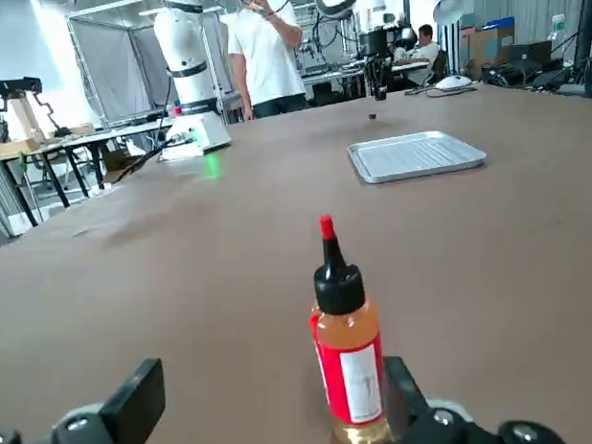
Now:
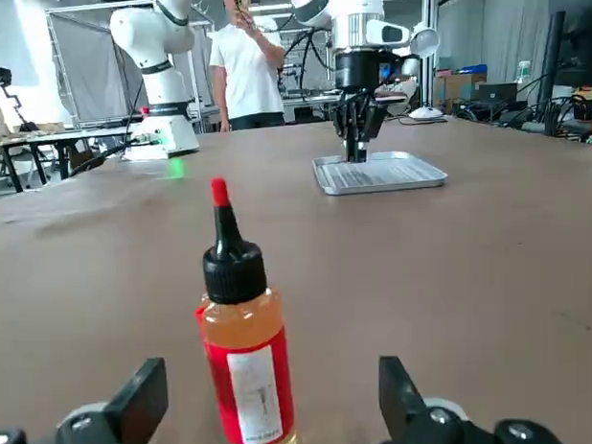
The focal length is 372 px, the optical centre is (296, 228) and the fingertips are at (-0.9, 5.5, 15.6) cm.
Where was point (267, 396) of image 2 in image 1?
[371, 384]
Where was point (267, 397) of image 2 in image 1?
[371, 385]
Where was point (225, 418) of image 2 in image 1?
[335, 401]
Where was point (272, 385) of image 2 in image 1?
[374, 376]
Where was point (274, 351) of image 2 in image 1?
[375, 349]
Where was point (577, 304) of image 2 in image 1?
out of view
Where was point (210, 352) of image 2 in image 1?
[323, 351]
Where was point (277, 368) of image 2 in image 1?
[377, 362]
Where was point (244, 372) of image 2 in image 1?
[353, 366]
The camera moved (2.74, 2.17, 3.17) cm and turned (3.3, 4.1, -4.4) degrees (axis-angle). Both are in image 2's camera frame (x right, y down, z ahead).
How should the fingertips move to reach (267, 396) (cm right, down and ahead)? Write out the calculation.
Same point in image 1: (371, 384)
Lens distortion: small
With the camera's turn undone = (371, 384) rotated by (-3.3, -4.1, 4.4) degrees = (332, 412)
Disparity in x = 332 - 267 = 65 px
Pixels from centre = 332 - 296 = 36 px
Depth = (focal length * move right - pixels from centre * move ahead) / disparity = (372 * 2.74 - 36 * 3.17) / 65 = (1019.28 - 114.12) / 65 = 905.16 / 65 = 13.9 cm
Right of the camera = (x - centre x) * depth / focal length = (267 - 296) * 13.9 / 372 = -1.1 cm
Down from the camera = (y - centre y) * depth / focal length = (396 - 228) * 13.9 / 372 = 6.3 cm
From the fingertips = (right, down, depth) - fingertips = (-1.1, 6.3, 13.9) - (-0.9, 5.5, 15.6) = (-0.2, 0.8, -1.7) cm
Would closing now pinch that exact spot? yes
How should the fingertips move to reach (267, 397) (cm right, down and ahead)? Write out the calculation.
Same point in image 1: (371, 385)
Lens distortion: small
With the camera's turn undone = (371, 385) rotated by (-3.3, -4.1, 4.4) degrees = (332, 413)
Disparity in x = 332 - 267 = 65 px
Pixels from centre = 332 - 296 = 36 px
Depth = (focal length * move right - pixels from centre * move ahead) / disparity = (372 * 2.74 - 36 * 3.17) / 65 = (1019.28 - 114.12) / 65 = 905.16 / 65 = 13.9 cm
Right of the camera = (x - centre x) * depth / focal length = (267 - 296) * 13.9 / 372 = -1.1 cm
Down from the camera = (y - centre y) * depth / focal length = (397 - 228) * 13.9 / 372 = 6.3 cm
From the fingertips = (right, down, depth) - fingertips = (-1.1, 6.3, 13.9) - (-0.9, 5.5, 15.6) = (-0.2, 0.8, -1.7) cm
Would closing now pinch that exact spot? yes
